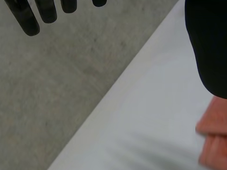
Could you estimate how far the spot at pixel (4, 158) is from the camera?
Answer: 55.7 centimetres or so.
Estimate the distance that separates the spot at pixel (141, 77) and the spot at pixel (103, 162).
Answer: 27.4 centimetres or so.
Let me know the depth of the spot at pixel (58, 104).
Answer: About 63.7 centimetres from the camera.
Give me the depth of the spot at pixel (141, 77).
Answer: That's 56.8 centimetres.
